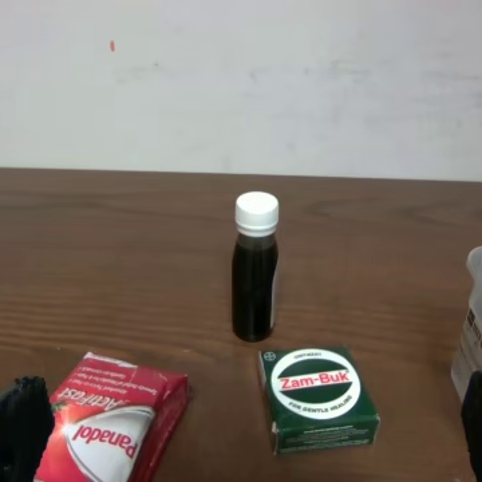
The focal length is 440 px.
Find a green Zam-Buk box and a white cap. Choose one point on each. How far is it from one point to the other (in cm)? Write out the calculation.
Green Zam-Buk box: pixel (317, 394), depth: about 26.9 cm
White cap: pixel (257, 213), depth: about 28.7 cm
Offset in the image plane: about 11.9 cm
Depth offset = 28.7 - 26.9 = 1.8 cm
Distance = sqrt(offset in the image plane^2 + depth offset^2) = sqrt(11.9^2 + 1.8^2) = 12.0 cm
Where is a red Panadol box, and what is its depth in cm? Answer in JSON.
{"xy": [113, 422], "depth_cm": 23.8}
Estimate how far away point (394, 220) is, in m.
0.514
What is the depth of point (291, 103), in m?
0.565
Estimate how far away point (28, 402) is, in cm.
8.7
